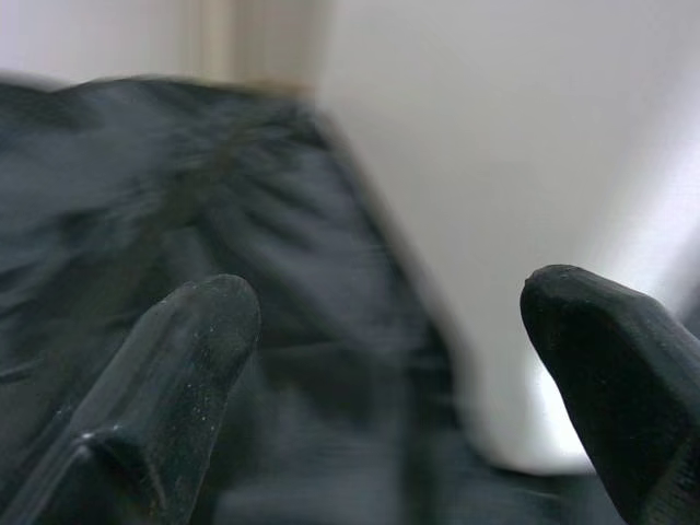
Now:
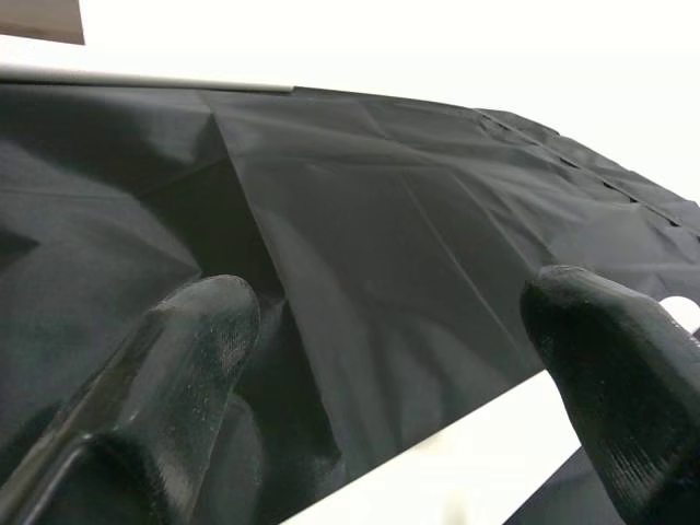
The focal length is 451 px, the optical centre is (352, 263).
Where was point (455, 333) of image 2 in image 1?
out of view
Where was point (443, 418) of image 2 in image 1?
out of view
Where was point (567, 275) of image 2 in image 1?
on the gripper
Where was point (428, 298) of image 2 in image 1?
out of view
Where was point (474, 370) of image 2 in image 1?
out of view
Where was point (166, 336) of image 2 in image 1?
on the gripper
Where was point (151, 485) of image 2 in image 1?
on the gripper
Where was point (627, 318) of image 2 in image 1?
on the gripper
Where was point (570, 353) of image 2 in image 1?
on the gripper
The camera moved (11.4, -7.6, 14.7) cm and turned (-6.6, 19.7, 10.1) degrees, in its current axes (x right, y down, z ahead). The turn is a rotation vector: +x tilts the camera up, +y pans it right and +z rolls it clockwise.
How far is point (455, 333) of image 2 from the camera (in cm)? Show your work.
Same point in image 1: out of view, so can't triangulate
Estimated depth ≈ 26.1 cm
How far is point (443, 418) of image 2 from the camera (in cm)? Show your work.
Same point in image 1: out of view, so can't triangulate
Estimated depth ≈ 20.2 cm
